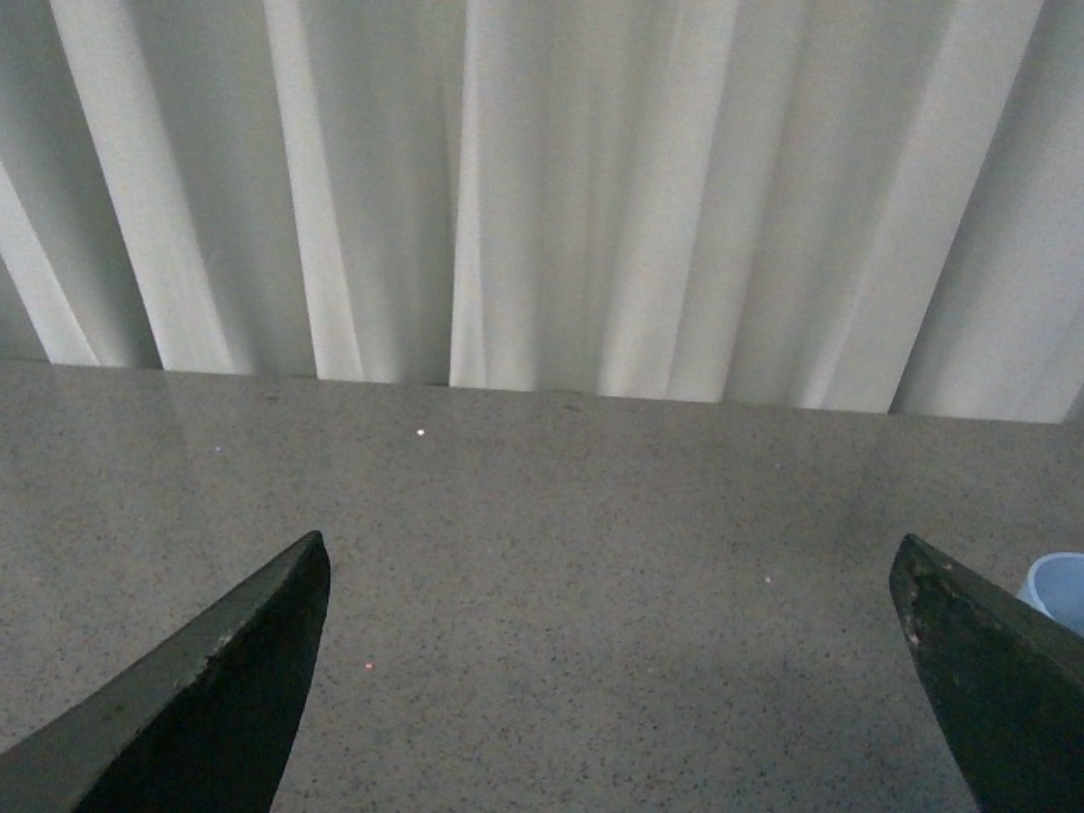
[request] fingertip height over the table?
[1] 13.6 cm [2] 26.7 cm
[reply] 2
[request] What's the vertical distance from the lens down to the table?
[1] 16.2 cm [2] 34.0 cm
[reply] 2
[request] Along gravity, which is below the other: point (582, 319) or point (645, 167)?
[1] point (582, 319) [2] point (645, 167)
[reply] 1
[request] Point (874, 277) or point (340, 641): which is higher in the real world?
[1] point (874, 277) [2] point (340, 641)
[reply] 1
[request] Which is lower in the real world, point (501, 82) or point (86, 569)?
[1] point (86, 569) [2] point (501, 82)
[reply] 1
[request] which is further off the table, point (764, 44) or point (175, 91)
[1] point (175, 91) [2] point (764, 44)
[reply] 2
